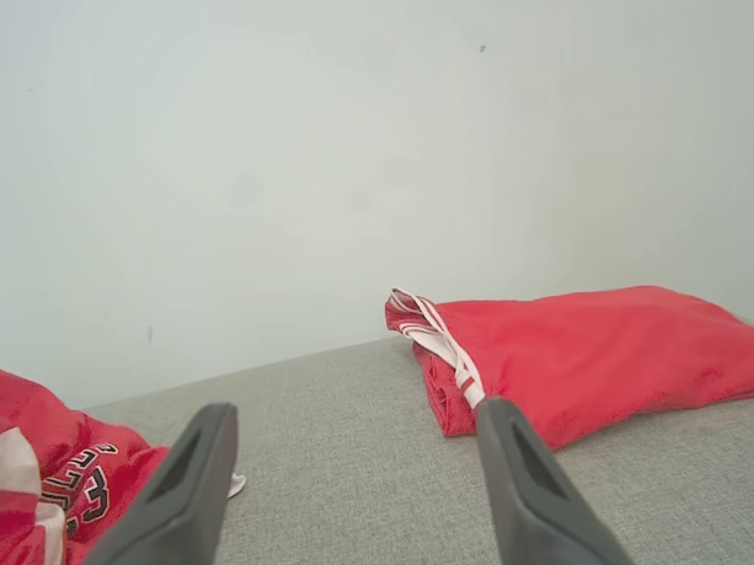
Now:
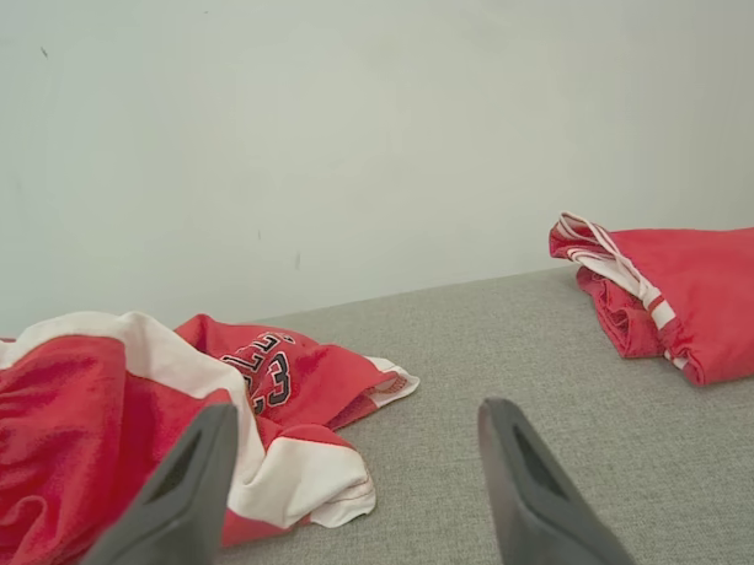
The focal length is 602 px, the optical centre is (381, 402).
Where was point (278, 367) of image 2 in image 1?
[94, 483]
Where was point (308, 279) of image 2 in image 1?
[161, 353]
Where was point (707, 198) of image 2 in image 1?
[542, 255]
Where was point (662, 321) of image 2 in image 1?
[474, 398]
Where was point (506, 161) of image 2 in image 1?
[350, 229]
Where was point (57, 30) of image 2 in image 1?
out of view
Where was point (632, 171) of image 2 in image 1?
[471, 234]
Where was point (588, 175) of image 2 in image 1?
[430, 239]
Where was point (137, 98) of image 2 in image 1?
out of view
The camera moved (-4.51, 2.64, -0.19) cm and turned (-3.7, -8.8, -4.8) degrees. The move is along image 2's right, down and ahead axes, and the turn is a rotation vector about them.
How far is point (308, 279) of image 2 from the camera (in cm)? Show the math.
In image 1: (161, 353)
Lens distortion: small
Without the rotation = (161, 353) rotated by (3.7, 8.8, 4.8) degrees = (266, 303)
Disparity in x = 266 − 308 = -42 px
Pixels from centre = 266 − 381 = -115 px
Depth = (focal length × move right − pixels from centre × move ahead) / disparity = (602 × (-4.51) − (-115) × (-0.19)) / (-42) = (-2715.02 − 21.85) / (-42) = -2736.87 / (-42) = 65.2 cm
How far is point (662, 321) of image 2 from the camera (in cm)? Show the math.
In image 1: (474, 398)
Lens distortion: small
Without the rotation = (474, 398) rotated by (3.7, 8.8, 4.8) degrees = (574, 370)
Disparity in x = 574 − 662 = -88 px
Pixels from centre = 574 − 381 = 193 px
Depth = (focal length × move right − pixels from centre × move ahead) / disparity = (602 × (-4.51) − 193 × (-0.19)) / (-88) = (-2715.02 − (-36.67)) / (-88) = -2678.35 / (-88) = 30.4 cm
